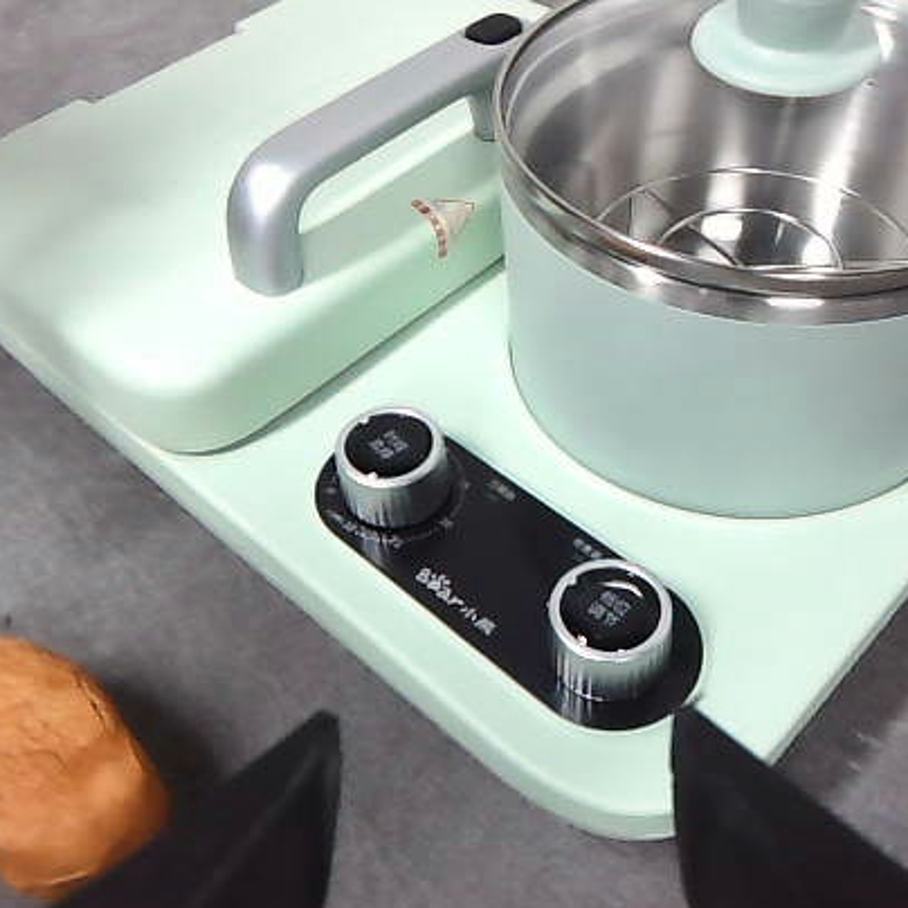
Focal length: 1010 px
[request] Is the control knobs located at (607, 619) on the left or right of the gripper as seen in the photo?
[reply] I'm going with right.
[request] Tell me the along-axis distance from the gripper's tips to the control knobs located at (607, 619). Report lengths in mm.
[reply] Around 133 mm to go.
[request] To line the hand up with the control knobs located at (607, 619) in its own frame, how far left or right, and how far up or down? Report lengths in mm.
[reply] Shift 27 mm to the right and 53 mm down.
